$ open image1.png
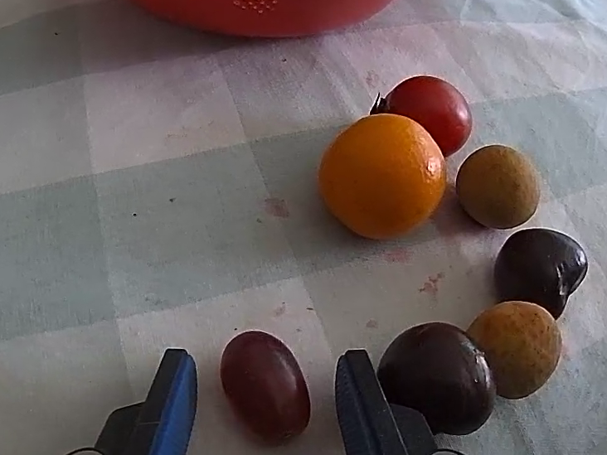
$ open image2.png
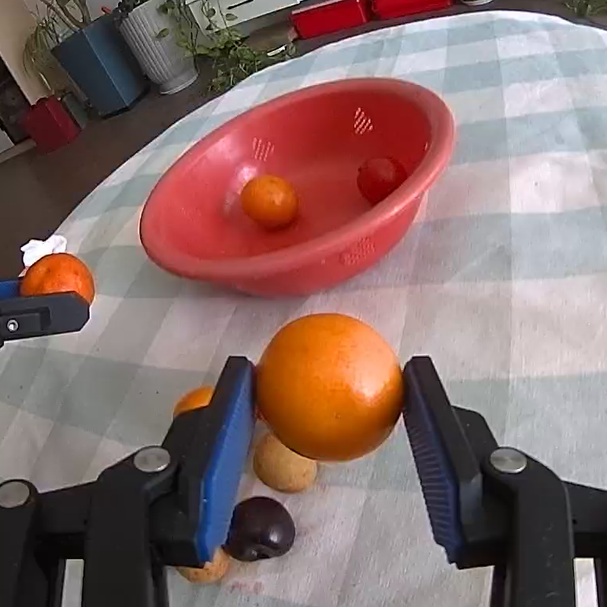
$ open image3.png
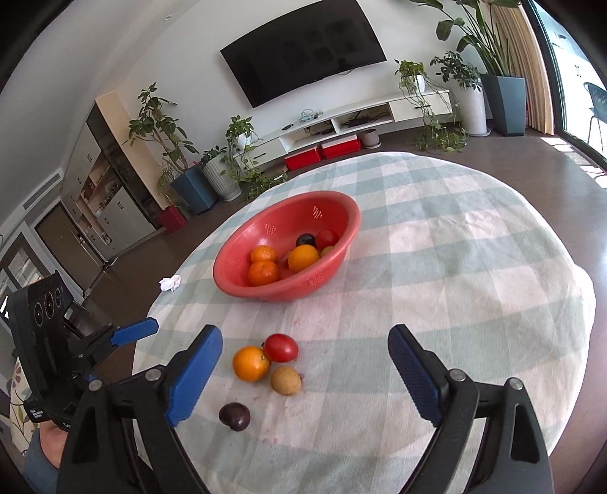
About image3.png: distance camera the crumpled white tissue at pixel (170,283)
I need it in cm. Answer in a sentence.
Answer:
The depth of the crumpled white tissue at pixel (170,283) is 41.4 cm.
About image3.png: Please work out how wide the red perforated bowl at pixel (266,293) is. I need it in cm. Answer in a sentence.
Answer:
The red perforated bowl at pixel (266,293) is roughly 17.9 cm across.
